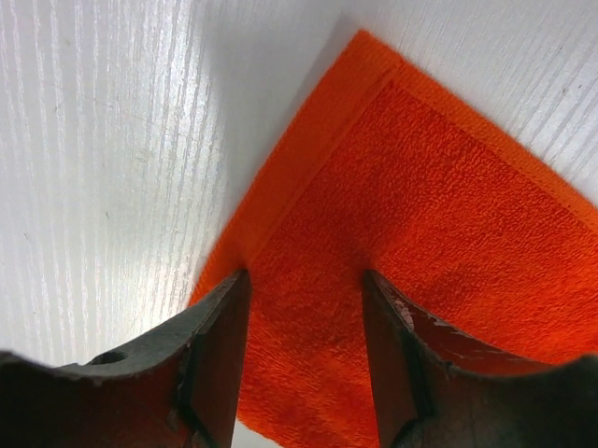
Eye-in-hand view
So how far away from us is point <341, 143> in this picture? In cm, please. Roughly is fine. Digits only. 12
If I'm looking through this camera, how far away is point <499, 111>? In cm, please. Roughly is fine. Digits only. 11
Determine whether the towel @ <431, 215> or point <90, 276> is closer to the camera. towel @ <431, 215>
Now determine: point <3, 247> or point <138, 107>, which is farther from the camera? point <3, 247>
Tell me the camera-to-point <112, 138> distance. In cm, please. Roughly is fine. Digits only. 12
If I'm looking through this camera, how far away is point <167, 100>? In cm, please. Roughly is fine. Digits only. 11
